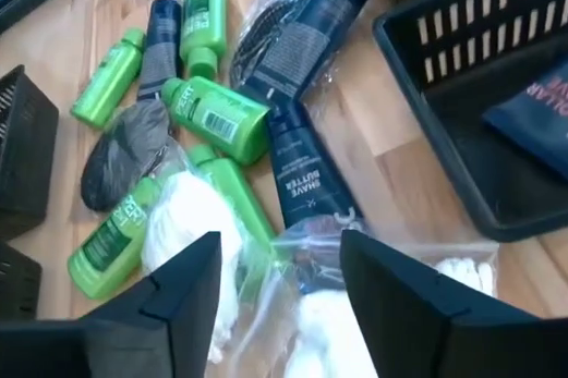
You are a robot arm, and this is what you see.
The in-plane displacement between the gripper axis and the dark blue packet at [552, 95] amounts to 121 mm to the right and 37 mm up.
The gap from the gripper tips to the dark blue tube at [300, 165] is around 83 mm.
The grey disc at [125, 149] is positioned to the gripper's left.
Seen from the camera, the grey disc at [125, 149] lies at a depth of 273 mm.
The dark blue packet at [552, 95] lies at roughly 154 mm from the camera.
